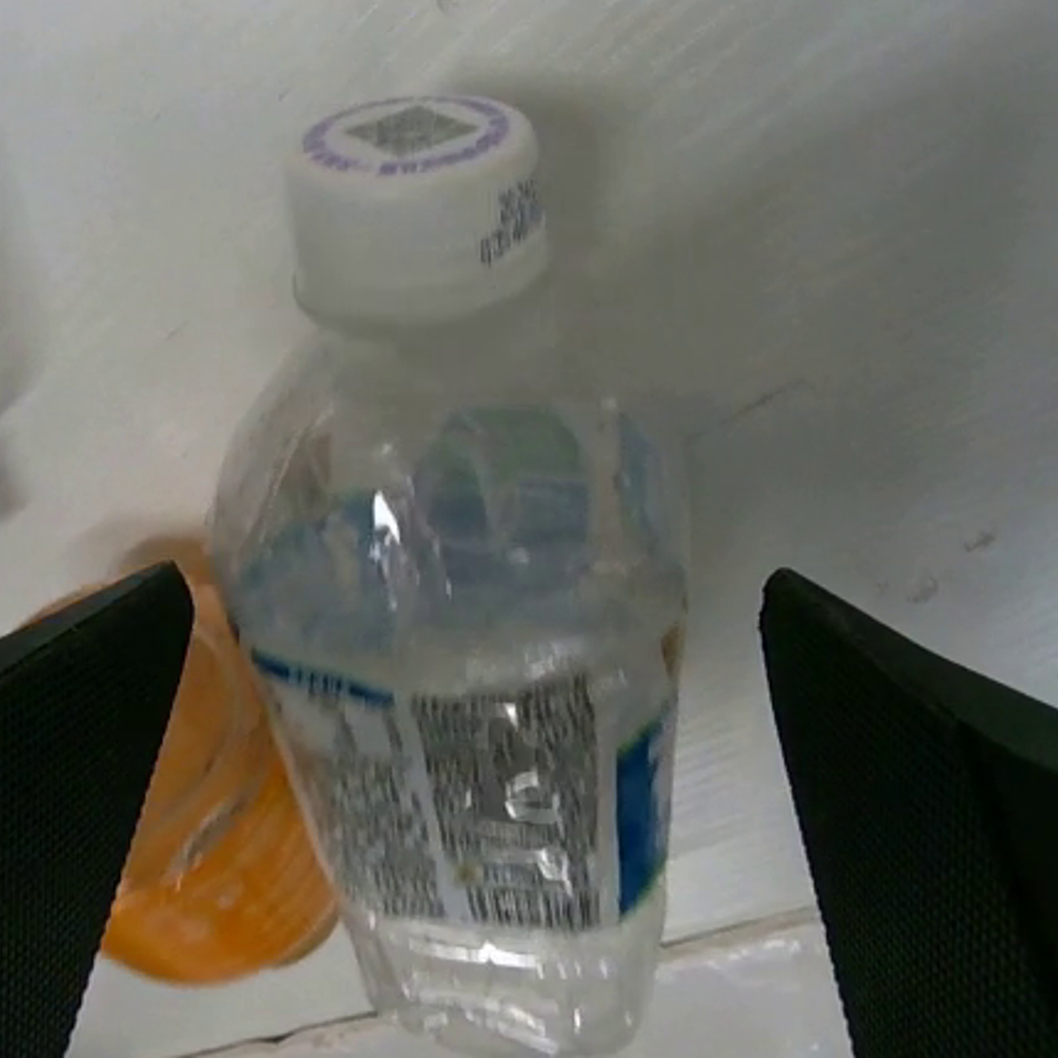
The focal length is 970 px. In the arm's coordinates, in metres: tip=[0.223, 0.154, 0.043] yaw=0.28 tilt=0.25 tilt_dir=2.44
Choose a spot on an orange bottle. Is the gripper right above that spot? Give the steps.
Orange bottle: at (223, 896)
Going straight down, the gripper lands at: (475, 588)
Error right in the image ~ -0.054 m
Error up in the image ~ -0.091 m
Image right, in the arm's axes = (cos(yaw), sin(yaw)) = (cos(0.28), sin(0.28)) = (0.961, 0.276)
Image up, in the arm's axes = (-sin(yaw), cos(yaw)) = (-0.276, 0.961)
Move = error right * image right + error up * image up = -0.054 * (0.961, 0.276) + (-0.091) * (-0.276, 0.961) = (-0.027, -0.102) m
New position = tip + move = (0.223, 0.154) + (-0.027, -0.102) = (0.196, 0.052) m
Distance to move = sqrt((-0.027)**2 + (-0.102)**2) = 0.106 m
Lined up (within 0.02 m)? 0.106 >= 0.02, so no
